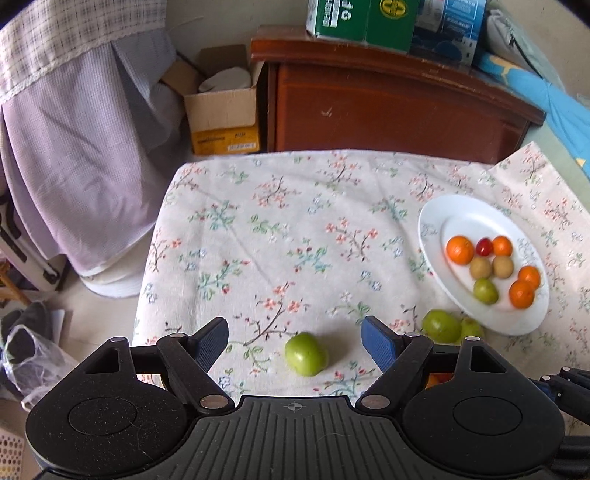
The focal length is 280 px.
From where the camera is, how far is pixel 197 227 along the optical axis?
10.78 inches

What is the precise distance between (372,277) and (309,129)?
0.21 metres

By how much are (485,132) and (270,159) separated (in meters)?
0.35

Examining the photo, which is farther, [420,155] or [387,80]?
[420,155]

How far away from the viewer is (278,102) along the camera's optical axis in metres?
0.31

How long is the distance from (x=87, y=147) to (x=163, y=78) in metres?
0.18

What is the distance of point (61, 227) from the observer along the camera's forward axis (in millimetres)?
353

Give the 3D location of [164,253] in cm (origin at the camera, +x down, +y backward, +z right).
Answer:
(-0.2, -24.9, -12.9)

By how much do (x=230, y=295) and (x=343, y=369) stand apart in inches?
4.41

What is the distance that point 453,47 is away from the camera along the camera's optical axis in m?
0.38

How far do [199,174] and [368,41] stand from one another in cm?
26.4

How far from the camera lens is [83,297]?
1.808 ft

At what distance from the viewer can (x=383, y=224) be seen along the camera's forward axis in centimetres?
29.2

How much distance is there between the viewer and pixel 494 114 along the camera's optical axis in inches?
12.19

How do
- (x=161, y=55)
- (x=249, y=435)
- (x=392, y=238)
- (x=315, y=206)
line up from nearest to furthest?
(x=249, y=435) → (x=392, y=238) → (x=315, y=206) → (x=161, y=55)

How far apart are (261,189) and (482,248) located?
27.0 centimetres

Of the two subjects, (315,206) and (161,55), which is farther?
(161,55)

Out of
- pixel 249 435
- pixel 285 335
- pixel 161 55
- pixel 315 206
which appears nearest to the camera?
pixel 249 435

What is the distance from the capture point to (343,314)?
22.7 cm

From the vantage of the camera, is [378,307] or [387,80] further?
[387,80]

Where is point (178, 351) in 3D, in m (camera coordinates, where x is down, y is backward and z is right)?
(0.032, -0.083, -0.040)

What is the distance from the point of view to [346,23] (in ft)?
0.72

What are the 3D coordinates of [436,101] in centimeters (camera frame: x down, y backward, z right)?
(-21.3, -30.3, 19.5)
